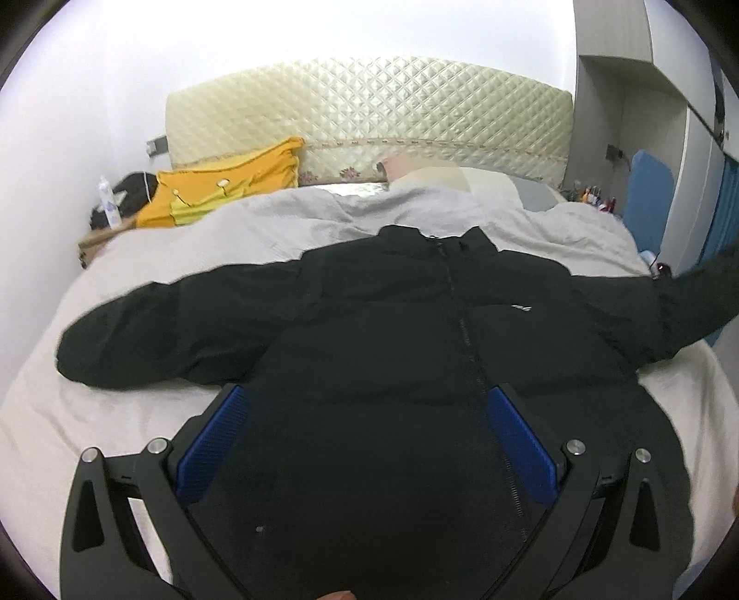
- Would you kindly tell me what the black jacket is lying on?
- The black jacket is lying on the bed.
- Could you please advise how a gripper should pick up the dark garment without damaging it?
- Pinch the fabric gently, avoiding the zip.
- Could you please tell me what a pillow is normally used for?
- A pillow is normally used to support the head while resting or sleeping.
- Is the quilted cream headboard located at (369, 115) at less than 2000 mm from the camera?
- Yes.
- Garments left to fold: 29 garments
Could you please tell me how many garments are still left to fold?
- 29 garments
